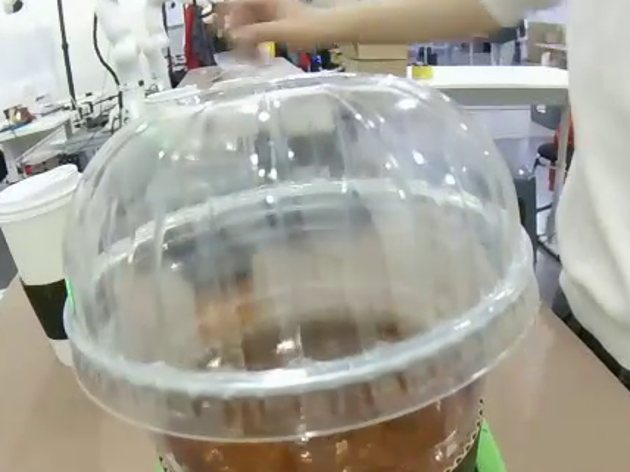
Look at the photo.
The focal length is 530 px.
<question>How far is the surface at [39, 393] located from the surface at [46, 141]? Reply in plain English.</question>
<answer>The 3D distance between the surface at [39, 393] and the surface at [46, 141] comes to 2625 millimeters.</answer>
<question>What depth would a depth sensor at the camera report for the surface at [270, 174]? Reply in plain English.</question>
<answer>The surface at [270, 174] sits 79 millimeters from the camera.</answer>
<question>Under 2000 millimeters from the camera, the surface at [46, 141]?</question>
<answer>no</answer>
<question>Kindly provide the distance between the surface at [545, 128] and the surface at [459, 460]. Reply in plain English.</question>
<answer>The distance of the surface at [545, 128] from the surface at [459, 460] is about 5158 millimeters.</answer>
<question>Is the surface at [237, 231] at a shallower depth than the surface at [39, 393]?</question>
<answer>yes</answer>
